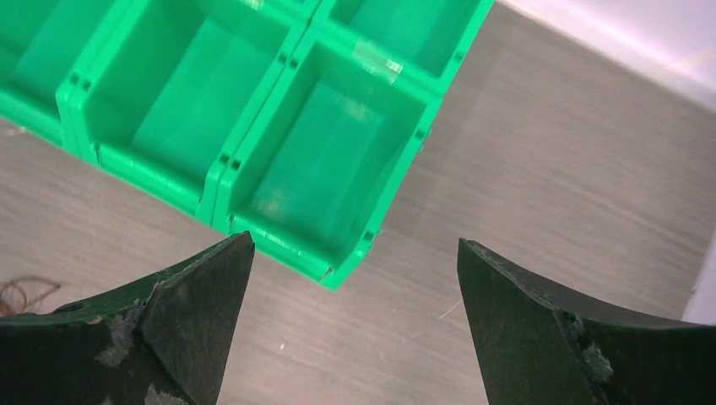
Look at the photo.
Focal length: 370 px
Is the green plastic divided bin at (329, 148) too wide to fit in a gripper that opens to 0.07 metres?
Yes.
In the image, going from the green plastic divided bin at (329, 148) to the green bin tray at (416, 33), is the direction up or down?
Up.
